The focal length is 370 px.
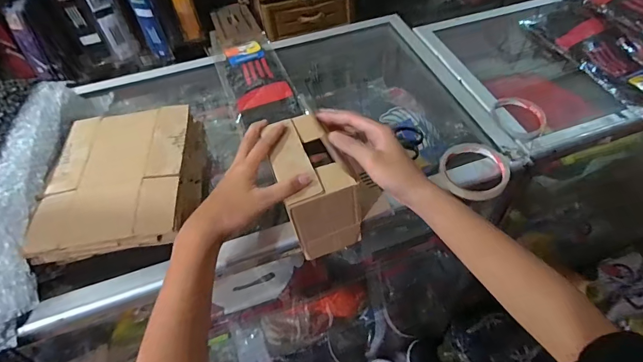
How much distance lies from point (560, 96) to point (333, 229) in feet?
1.977

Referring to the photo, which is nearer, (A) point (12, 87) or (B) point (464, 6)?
(A) point (12, 87)

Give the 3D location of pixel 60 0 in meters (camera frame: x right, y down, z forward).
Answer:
(-1.115, -0.776, 1.626)

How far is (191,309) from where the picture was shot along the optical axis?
347 millimetres

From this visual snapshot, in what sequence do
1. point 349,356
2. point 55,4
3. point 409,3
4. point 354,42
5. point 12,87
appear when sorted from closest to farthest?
point 12,87 < point 354,42 < point 349,356 < point 55,4 < point 409,3

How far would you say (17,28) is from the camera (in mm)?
1565

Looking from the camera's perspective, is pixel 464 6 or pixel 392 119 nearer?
pixel 392 119

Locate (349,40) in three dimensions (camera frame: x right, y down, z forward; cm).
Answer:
(6.6, -31.8, 81.9)

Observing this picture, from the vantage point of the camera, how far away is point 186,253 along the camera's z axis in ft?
1.173

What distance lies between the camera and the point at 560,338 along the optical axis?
34.6 cm

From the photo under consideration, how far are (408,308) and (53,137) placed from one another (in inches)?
36.95

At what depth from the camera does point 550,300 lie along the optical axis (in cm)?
34.4

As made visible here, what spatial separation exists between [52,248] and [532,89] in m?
0.873

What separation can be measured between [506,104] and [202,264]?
1.688 ft

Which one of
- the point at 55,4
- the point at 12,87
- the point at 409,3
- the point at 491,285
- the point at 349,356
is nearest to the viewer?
the point at 491,285

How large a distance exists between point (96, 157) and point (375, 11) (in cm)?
175.4

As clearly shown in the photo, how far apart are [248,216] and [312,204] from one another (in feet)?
0.220

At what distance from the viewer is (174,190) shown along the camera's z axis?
45.7 cm

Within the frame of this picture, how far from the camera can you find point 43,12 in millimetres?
1577

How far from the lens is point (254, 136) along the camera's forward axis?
0.445m

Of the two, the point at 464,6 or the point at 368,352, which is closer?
the point at 368,352

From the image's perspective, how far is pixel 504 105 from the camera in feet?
1.911

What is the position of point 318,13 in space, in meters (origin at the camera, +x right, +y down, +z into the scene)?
(-0.007, -0.764, 1.649)
